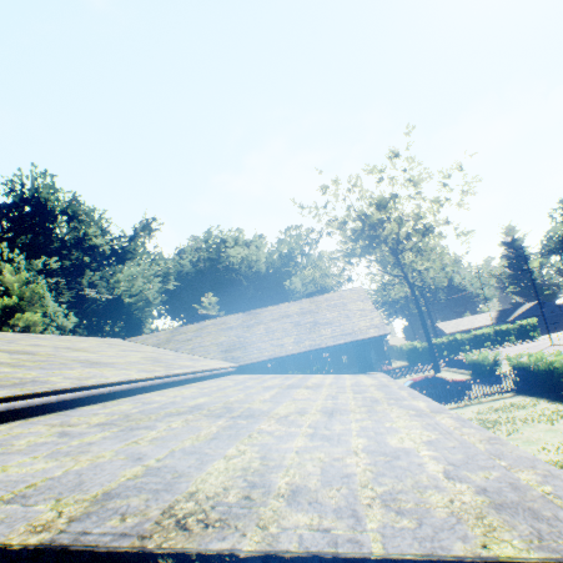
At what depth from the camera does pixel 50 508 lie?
1.62 meters

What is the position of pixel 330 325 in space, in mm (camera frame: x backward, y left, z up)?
(-12712, -1609, -1431)

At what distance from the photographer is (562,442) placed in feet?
39.5

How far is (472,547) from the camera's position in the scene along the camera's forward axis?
45.8 inches

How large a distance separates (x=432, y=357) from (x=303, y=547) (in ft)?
143

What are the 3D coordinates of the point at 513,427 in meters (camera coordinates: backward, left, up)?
(-14.71, -9.02, -5.68)

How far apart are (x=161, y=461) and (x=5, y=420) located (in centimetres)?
235

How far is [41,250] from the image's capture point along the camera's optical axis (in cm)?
4110

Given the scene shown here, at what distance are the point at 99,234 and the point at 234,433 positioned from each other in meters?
47.0

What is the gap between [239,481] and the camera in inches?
73.8

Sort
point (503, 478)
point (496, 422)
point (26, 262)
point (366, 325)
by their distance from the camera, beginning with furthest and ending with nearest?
point (26, 262) > point (496, 422) > point (366, 325) > point (503, 478)

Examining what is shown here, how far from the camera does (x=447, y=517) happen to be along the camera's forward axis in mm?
1381

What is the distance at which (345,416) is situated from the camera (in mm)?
3642

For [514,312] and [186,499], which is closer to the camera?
[186,499]

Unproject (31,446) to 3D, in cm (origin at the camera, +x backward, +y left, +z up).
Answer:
(-275, 163, -109)

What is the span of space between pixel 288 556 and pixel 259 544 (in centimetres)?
11

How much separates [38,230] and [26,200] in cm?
324

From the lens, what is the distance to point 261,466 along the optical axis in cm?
211

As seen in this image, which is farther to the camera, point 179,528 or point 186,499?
point 186,499

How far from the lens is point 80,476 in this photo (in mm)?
2041

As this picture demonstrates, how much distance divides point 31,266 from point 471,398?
38.1 m

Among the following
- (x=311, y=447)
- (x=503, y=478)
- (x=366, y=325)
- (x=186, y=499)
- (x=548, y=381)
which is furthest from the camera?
(x=548, y=381)

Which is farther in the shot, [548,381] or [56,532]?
[548,381]
